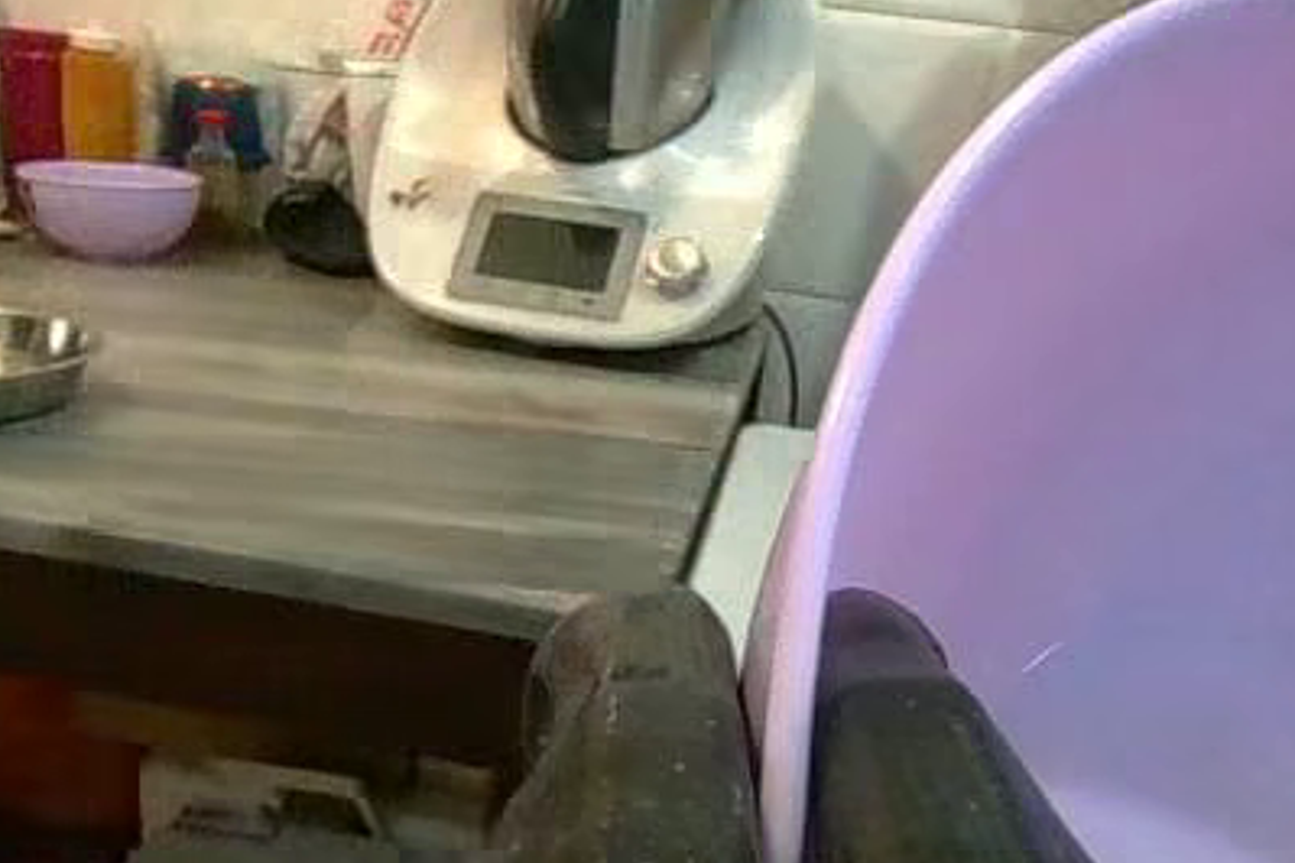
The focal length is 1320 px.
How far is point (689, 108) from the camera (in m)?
0.894
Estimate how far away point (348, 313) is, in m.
0.929
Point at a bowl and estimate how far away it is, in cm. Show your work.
Position in the image: (98, 209)
Edges: (32, 208), (194, 215)
Span in pixels = sqrt((194 - 32)^2 + (215 - 208)^2) = 162 px
Real span: about 11.6 cm
Depth = focal length * real span / span in pixels = 1320 * 11.6 / 162 = 94.5 cm
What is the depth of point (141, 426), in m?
0.644
